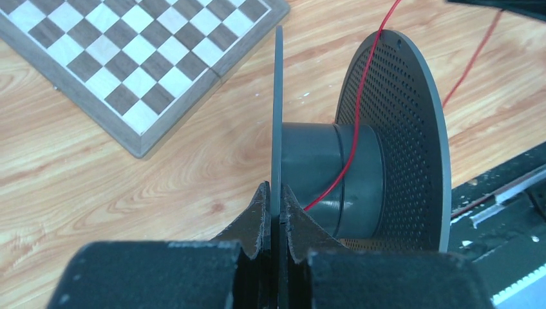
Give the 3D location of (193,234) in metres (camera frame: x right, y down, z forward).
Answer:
(-0.107, 0.098, 0.352)

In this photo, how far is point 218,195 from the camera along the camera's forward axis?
362 mm

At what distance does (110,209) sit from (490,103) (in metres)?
0.571

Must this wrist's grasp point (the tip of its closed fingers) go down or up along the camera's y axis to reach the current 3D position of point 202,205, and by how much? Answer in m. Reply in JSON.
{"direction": "down", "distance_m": 0.044}

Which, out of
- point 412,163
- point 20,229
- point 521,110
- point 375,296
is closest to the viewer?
point 375,296

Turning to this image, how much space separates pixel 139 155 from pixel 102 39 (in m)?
0.155

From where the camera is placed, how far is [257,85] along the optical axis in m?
0.388

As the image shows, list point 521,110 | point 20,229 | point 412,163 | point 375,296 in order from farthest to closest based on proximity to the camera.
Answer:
point 521,110, point 20,229, point 412,163, point 375,296

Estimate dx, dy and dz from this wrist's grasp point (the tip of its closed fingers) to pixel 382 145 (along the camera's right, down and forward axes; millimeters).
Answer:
(61, -24, 9)

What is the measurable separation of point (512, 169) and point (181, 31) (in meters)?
0.534

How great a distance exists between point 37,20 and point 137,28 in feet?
0.379

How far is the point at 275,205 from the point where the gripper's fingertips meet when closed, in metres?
0.041

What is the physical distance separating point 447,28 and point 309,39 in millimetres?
230

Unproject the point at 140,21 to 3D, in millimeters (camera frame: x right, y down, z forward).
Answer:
(-176, -173, 352)

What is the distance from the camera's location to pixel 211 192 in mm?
362

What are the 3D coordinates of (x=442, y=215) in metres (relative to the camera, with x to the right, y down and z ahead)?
(0.061, 0.022, 0.103)

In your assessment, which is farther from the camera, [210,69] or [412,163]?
[210,69]

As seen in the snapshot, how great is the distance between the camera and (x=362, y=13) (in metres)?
0.424

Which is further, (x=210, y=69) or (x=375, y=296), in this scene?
(x=210, y=69)

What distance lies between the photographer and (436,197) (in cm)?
10.7

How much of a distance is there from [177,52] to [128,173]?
166 millimetres

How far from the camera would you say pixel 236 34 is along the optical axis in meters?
0.367

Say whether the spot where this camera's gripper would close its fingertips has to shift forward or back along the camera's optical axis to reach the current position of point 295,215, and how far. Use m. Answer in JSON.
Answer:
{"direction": "back", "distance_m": 0.050}

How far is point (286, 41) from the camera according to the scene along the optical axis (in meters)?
0.402

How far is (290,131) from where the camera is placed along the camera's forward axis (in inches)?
6.47

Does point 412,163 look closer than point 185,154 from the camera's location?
Yes

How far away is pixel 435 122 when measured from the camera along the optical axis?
0.357ft
